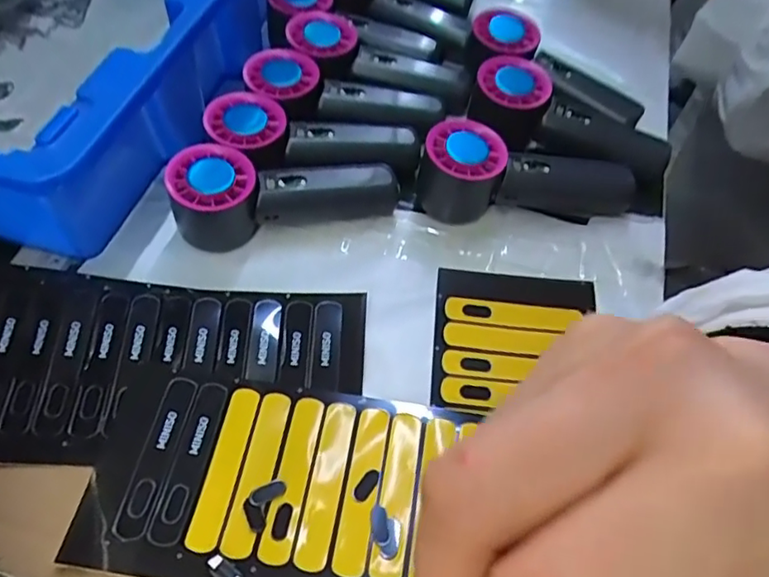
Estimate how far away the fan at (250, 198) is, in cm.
42.2
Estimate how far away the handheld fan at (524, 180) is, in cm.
43.5
